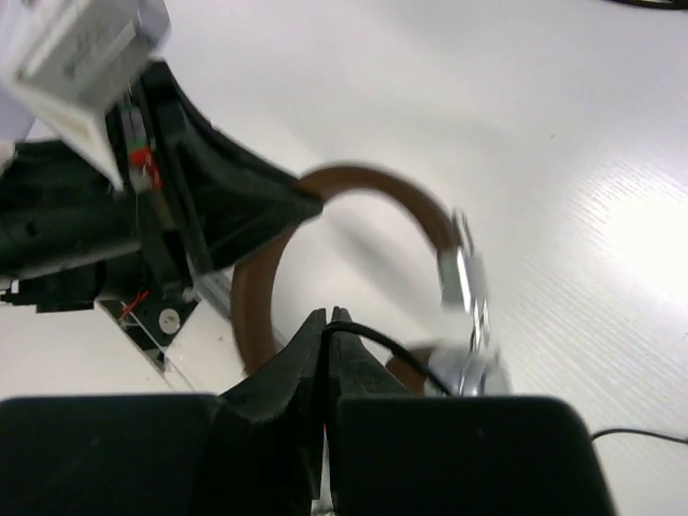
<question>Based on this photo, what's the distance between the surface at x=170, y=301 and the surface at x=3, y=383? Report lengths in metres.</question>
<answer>About 0.336 metres, straight-line.</answer>
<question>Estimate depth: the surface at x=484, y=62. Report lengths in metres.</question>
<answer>About 0.373 metres.</answer>
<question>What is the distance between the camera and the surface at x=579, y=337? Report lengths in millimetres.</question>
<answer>It's 339 millimetres away.</answer>
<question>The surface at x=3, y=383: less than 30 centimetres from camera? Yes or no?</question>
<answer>no</answer>
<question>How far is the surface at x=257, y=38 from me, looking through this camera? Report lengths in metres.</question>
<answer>Estimated at 0.462 metres.</answer>
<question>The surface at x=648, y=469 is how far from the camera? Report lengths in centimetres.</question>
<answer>Looks like 31.9 centimetres.</answer>
